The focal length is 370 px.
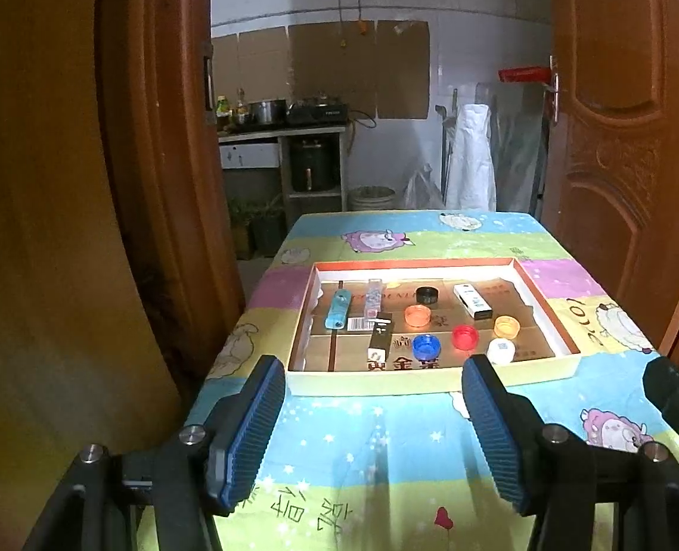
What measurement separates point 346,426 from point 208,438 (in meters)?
0.252

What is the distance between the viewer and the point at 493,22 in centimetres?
179.4

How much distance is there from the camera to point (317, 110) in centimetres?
172.1

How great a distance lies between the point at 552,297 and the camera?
45.9cm

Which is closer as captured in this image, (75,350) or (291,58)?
(75,350)

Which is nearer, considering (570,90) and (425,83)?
(570,90)

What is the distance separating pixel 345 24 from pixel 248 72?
692 mm

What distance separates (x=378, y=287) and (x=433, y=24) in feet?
7.120

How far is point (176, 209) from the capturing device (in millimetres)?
343

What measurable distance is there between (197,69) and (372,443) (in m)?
0.412

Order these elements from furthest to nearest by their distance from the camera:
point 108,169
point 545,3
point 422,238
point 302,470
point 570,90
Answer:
1. point 545,3
2. point 570,90
3. point 422,238
4. point 108,169
5. point 302,470

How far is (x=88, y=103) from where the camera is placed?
19.6 centimetres

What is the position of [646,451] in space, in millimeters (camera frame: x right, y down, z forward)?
(71, 43, 56)

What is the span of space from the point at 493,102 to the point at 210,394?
2.400 m

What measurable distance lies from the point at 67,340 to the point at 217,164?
291 mm

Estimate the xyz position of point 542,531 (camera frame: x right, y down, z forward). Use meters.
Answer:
(0.035, 0.047, 0.047)

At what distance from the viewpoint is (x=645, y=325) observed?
0.613 m

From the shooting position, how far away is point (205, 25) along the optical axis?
334mm

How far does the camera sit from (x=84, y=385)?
203 millimetres

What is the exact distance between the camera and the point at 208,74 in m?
0.372

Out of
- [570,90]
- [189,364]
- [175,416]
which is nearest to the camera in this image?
[175,416]

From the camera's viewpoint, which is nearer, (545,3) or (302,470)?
(302,470)

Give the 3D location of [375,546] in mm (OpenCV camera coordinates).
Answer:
(20, 191, 205)
